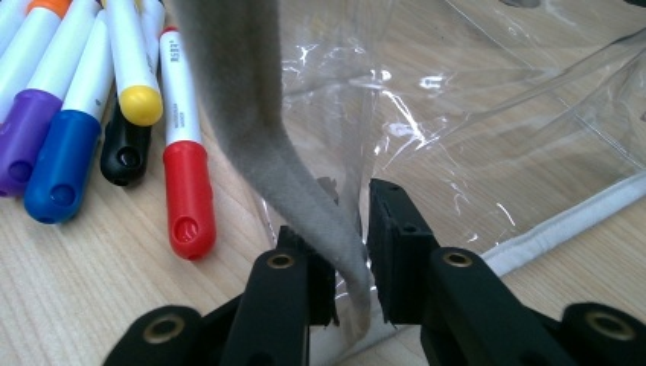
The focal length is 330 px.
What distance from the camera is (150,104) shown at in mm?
125

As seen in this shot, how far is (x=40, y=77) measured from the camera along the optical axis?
145mm

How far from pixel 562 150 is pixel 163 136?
0.677ft

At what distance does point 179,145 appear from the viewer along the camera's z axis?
13.0 cm

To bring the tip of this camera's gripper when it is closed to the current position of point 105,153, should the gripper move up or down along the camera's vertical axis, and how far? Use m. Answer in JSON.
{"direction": "up", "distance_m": 0.018}

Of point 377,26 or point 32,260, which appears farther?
point 377,26

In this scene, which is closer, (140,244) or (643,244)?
(140,244)

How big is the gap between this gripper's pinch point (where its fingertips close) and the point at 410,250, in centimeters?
4.2

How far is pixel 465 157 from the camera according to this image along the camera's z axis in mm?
168

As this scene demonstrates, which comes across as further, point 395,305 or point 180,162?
point 180,162

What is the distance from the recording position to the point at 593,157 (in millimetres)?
179

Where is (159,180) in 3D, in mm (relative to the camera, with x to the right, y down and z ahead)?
(-69, -1, 140)

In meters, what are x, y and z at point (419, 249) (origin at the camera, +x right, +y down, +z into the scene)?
(0.021, 0.015, 0.073)

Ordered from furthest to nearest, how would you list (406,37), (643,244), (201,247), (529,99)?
(406,37)
(529,99)
(643,244)
(201,247)

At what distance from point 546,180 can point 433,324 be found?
0.436 feet

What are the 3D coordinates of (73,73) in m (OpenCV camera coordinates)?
(-0.115, -0.051, 0.152)

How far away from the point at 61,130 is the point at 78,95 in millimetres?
21

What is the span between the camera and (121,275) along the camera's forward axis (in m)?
0.12

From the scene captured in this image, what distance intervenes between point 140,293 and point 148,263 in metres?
0.01

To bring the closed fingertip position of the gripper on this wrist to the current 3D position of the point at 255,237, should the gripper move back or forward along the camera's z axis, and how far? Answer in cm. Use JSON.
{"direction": "forward", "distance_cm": 1.8}

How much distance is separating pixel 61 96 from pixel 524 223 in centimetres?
20.8

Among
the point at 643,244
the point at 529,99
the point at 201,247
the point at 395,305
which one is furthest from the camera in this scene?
the point at 529,99

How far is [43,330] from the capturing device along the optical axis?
0.10m

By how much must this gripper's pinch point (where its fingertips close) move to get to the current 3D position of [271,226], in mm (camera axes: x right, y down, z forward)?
(-29, 10, 18)

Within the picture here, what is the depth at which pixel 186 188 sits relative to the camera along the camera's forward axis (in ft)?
0.39

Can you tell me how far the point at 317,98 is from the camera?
18.1cm

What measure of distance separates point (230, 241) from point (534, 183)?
14.6 centimetres
